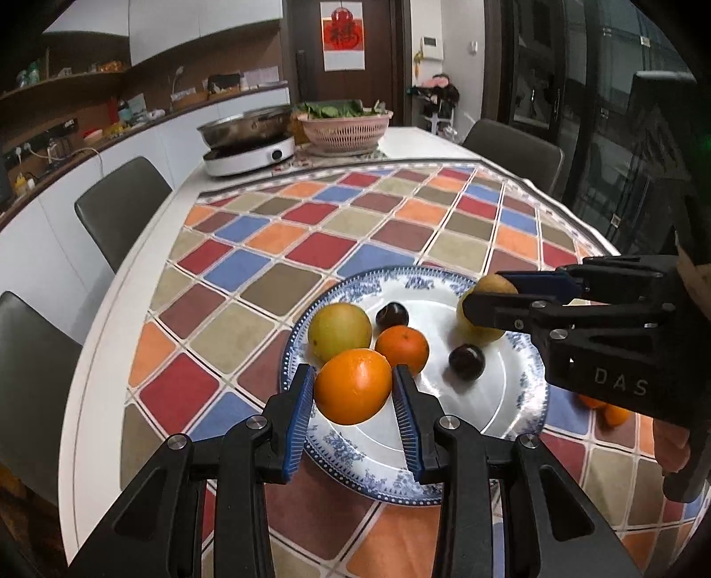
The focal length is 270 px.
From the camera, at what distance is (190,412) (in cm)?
18.2

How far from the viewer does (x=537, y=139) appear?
0.520m

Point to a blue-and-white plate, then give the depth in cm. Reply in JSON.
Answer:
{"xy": [510, 414], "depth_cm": 16.5}

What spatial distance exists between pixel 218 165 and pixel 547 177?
0.808 meters

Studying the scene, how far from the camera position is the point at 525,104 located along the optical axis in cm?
162.5

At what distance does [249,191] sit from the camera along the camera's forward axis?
1.591ft

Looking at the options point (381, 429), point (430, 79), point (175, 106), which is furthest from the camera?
point (430, 79)

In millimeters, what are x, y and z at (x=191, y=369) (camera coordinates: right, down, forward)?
(-145, 61, 211)

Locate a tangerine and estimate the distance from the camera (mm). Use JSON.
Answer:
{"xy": [401, 348], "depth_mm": 183}

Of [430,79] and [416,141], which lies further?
[430,79]

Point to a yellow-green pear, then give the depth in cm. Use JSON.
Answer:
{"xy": [338, 331], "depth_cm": 18.3}

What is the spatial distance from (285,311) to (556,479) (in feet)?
0.806

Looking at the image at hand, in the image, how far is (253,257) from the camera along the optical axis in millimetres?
322

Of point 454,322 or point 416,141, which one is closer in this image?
point 454,322

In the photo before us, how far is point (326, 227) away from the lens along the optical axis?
36.2 centimetres

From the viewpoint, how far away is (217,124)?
0.483 metres

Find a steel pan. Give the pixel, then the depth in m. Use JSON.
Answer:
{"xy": [246, 129], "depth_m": 0.490}

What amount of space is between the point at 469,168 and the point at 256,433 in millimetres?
678

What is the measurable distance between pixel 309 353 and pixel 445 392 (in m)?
0.109

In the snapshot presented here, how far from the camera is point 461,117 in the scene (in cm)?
157.2

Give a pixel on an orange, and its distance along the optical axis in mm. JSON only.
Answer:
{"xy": [353, 386], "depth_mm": 101}

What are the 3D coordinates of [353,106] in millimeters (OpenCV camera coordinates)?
(2, -562, 641)
